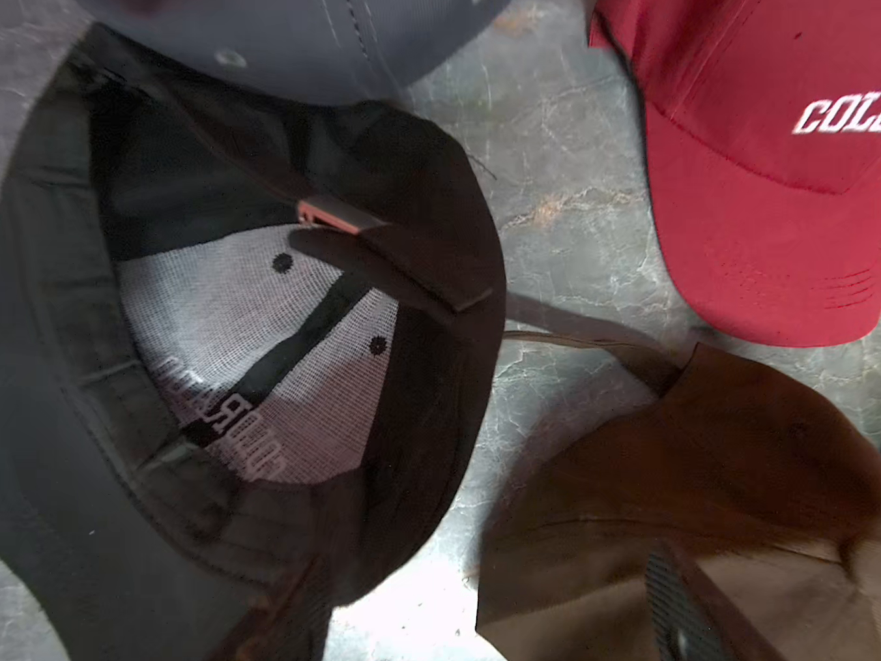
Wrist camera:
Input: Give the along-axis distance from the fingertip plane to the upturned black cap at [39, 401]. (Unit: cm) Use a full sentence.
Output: To be level with the upturned black cap at [39, 401], the gripper must still advance 6.7 centimetres.
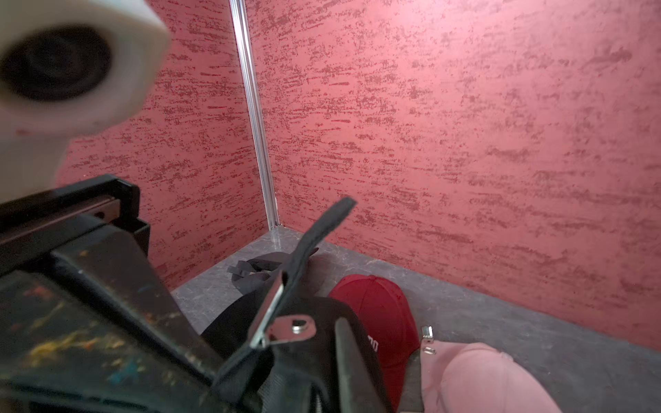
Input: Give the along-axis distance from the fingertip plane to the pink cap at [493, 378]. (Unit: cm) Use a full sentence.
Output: To be level with the pink cap at [493, 378], the gripper must still advance 13.1 centimetres.
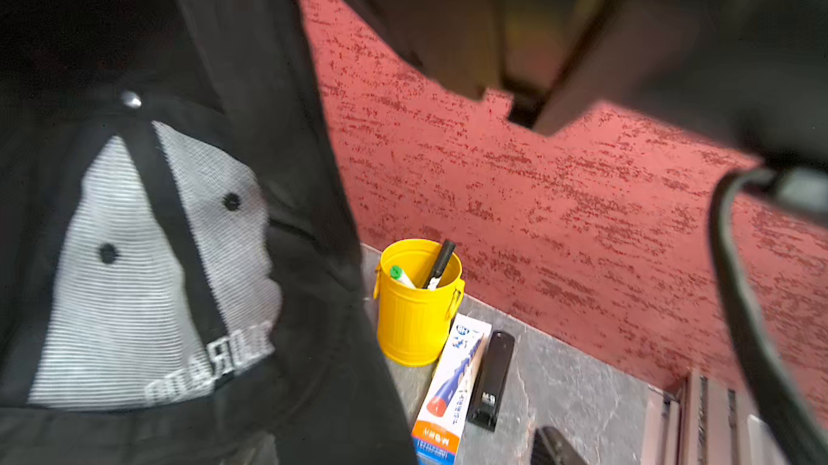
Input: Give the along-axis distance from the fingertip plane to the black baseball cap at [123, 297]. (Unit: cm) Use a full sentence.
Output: To be level with the black baseball cap at [123, 297], the gripper must still advance 9.8 centimetres.
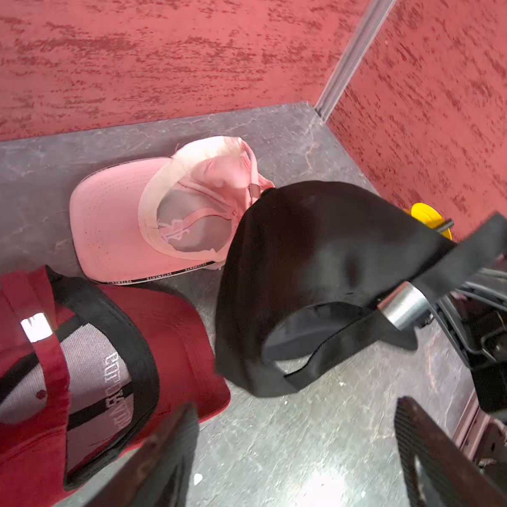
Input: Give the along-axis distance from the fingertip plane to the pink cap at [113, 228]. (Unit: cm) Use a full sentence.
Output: To be level with the pink cap at [113, 228], the gripper must still advance 28.6 centimetres.
